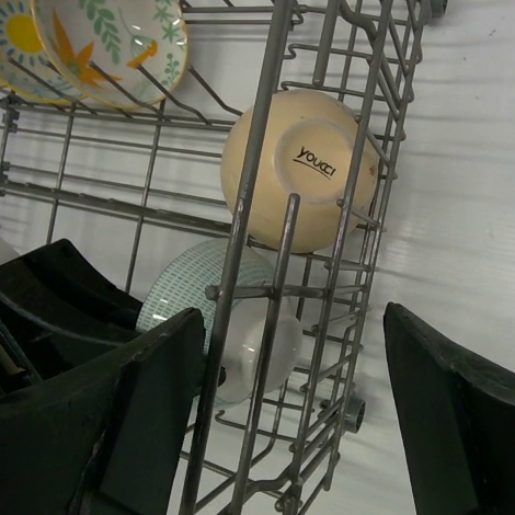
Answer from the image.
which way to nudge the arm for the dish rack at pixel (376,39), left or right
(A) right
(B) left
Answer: (A)
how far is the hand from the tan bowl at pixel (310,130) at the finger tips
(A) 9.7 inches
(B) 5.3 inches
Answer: (B)
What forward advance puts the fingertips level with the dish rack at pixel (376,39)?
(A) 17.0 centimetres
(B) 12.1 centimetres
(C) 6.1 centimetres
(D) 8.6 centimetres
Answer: (B)
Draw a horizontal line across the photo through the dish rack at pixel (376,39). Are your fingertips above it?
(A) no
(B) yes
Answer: (A)
